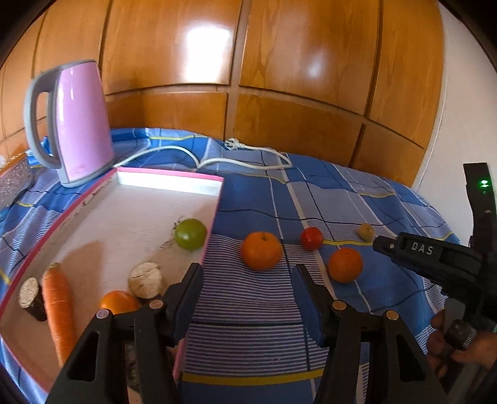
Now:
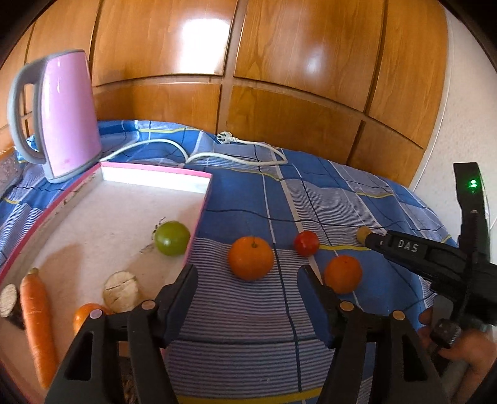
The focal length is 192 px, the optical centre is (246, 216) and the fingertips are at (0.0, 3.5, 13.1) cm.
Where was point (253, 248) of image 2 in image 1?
[263, 241]
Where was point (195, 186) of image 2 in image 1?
[208, 189]
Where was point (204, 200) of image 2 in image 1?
[217, 202]
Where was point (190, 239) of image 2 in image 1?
[207, 235]
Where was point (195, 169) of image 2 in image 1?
[207, 173]
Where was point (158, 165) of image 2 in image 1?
[172, 169]
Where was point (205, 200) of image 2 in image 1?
[218, 202]
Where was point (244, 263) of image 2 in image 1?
[255, 255]
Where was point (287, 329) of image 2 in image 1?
[295, 313]
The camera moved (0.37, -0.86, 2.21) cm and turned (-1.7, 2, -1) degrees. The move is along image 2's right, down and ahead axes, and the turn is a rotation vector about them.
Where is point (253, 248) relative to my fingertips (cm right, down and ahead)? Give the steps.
Match in image 1: (263, 241)
Lens distortion: too large to triangulate
Depth by eye ≈ 16.0 cm
Right of the camera = (x - centre x) × depth / focal length = (253 - 246) × 16.0 / 192 = 0.6 cm
Down from the camera = (y - centre y) × depth / focal length = (248 - 216) × 16.0 / 192 = 2.7 cm
From the fingertips = (right, down, depth) - fingertips = (0.6, 2.7, 16.0) - (0.0, 3.5, 13.1) = (0.6, -0.8, 2.9) cm
Between the fingers? no
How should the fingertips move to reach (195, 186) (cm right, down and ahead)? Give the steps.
Match in image 1: (208, 189)
Lens distortion: small
Corrected for the turn = (208, 189) rotated by (1.7, -2, 1) degrees = (201, 182)
Parallax in x = 201 - 195 = 6 px, too small to triangulate
Depth by eye ≈ 24.4 cm
Right of the camera ≈ -6.7 cm
Down from the camera ≈ -3.9 cm
From the fingertips = (right, down, depth) - fingertips = (-6.7, -3.9, 24.4) - (0.0, 3.5, 13.1) = (-6.7, -7.4, 11.3) cm
Between the fingers? no
